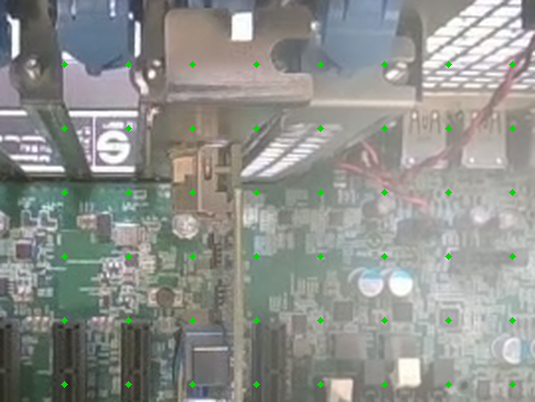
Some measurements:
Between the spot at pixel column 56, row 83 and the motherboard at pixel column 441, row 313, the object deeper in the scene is the motherboard at pixel column 441, row 313.
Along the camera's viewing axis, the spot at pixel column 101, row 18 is 11.9 cm out.
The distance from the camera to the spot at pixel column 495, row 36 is 17.2 cm.
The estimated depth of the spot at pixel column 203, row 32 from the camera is 12.9 cm.
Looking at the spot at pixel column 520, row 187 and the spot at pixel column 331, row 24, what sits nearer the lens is the spot at pixel column 331, row 24.
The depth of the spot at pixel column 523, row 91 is 22.4 cm.
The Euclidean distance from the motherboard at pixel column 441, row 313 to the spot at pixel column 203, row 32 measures 15.2 cm.
